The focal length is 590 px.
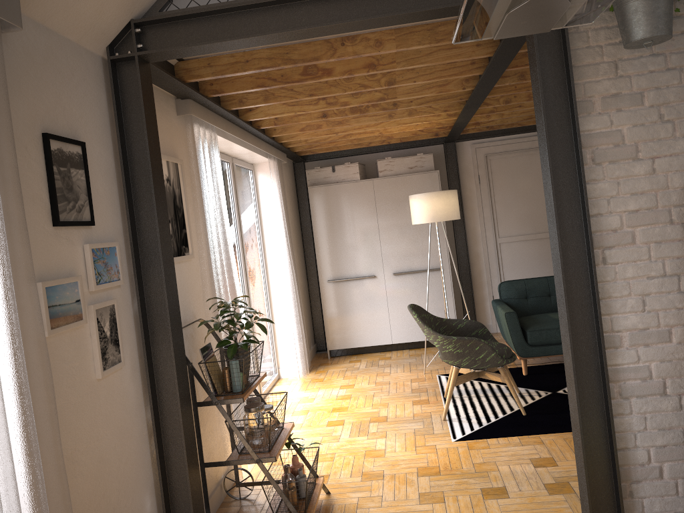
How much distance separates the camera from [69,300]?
2120mm

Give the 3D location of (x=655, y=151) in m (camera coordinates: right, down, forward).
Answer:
(1.31, -0.33, 2.47)

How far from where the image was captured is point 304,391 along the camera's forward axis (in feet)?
18.3

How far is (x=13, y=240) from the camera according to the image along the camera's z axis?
1.84m

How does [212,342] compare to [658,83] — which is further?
[212,342]

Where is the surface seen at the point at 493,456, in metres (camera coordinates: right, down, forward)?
(0.92, 1.37, 3.60)

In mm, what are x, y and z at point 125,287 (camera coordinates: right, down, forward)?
(-948, 246, 2589)

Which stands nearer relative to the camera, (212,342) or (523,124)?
(212,342)

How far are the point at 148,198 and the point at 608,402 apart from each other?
2145 millimetres

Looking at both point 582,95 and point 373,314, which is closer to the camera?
point 582,95

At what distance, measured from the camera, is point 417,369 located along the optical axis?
5900 mm

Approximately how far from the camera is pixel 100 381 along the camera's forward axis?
7.53ft

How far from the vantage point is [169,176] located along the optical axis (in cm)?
321

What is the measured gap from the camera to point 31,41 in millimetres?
2106

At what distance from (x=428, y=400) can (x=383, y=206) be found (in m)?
2.53

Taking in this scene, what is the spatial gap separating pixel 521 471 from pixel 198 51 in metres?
2.81

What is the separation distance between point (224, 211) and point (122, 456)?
6.33 ft

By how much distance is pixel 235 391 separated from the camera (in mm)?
2991

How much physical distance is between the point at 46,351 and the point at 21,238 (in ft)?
1.21

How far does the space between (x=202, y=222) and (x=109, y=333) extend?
130 cm

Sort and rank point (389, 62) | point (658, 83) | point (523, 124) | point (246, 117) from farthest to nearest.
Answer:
point (523, 124)
point (246, 117)
point (389, 62)
point (658, 83)

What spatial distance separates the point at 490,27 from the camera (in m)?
1.08

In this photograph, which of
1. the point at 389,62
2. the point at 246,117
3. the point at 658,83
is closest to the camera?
the point at 658,83
